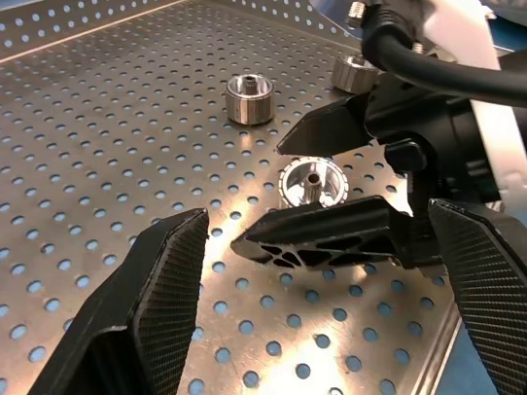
width across the metal roller at pixel <248, 90> = 3.3 cm
